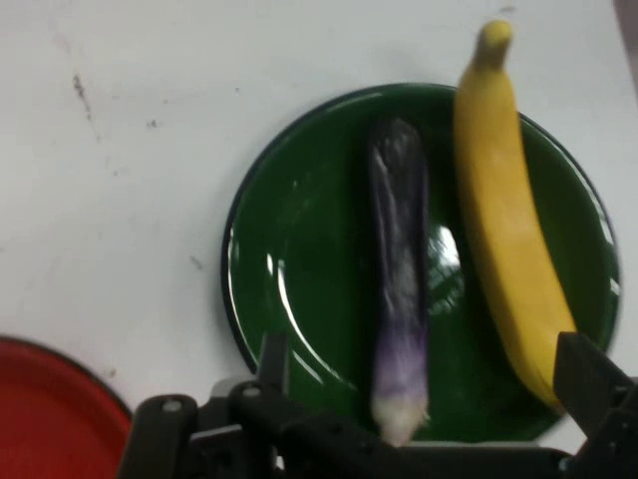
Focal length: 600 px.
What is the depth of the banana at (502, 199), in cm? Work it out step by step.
Physical size ~ 18.9 cm
Endpoints: (472, 57), (547, 404)
Apparent size = sqrt((547 - 472)**2 + (404 - 57)**2) = 355 px
Distance from the camera = focal length * physical size / apparent size = 600 * 18.9 / 355 = 31.9 cm
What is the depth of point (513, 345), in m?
0.321
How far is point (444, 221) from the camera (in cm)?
38.0
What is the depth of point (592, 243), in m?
0.350
